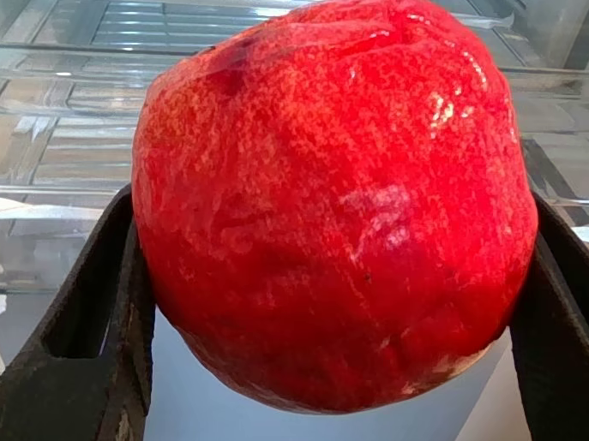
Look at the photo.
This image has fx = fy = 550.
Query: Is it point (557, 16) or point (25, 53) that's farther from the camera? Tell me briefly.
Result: Looks like point (557, 16).
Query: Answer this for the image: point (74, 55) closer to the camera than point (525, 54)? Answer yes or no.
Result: yes
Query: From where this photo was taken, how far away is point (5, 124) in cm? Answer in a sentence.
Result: The camera is 25.9 centimeters from point (5, 124).
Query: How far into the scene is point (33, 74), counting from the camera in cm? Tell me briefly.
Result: Roughly 24.7 centimeters.
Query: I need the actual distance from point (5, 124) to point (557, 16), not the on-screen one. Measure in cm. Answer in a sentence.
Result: That's roughly 45.8 centimeters.
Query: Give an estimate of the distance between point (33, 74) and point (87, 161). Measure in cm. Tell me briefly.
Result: Straight line: 4.9 centimeters.
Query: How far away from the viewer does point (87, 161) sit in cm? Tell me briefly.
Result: About 27.4 centimeters from the camera.
